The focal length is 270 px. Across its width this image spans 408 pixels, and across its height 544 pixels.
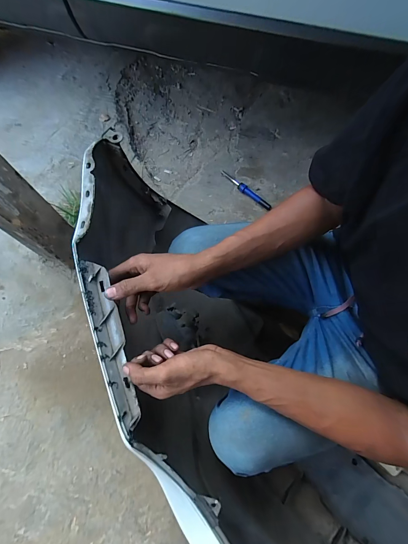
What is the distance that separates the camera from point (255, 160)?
0.961m

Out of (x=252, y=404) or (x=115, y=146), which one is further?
(x=115, y=146)

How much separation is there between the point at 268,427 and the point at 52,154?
3.451 ft

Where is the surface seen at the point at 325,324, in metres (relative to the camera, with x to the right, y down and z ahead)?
(0.237, 0.101, 0.543)

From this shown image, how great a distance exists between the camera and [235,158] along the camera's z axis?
38.38 inches

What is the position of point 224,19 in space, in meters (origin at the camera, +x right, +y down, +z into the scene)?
(0.042, -0.531, 0.553)

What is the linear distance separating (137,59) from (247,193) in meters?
0.746

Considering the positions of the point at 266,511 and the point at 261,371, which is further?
the point at 266,511

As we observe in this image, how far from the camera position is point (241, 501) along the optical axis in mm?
664

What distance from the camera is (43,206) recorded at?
65.2 centimetres

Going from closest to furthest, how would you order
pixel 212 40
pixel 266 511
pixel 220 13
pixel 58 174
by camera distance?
pixel 220 13, pixel 212 40, pixel 266 511, pixel 58 174

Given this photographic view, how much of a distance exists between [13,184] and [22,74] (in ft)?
3.124

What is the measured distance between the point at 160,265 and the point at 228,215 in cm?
58.2

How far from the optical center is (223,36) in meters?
0.588

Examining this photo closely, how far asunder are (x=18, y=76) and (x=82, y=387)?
1.276 metres

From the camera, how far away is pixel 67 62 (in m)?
1.119

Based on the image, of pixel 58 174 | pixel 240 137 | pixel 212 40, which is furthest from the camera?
pixel 240 137

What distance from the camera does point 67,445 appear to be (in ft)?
2.365

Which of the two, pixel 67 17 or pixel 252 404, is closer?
pixel 252 404

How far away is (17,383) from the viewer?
771mm

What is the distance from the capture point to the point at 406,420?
0.354 meters

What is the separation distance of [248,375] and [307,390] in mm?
82

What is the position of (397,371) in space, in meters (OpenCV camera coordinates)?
(0.253, 0.129, 0.367)
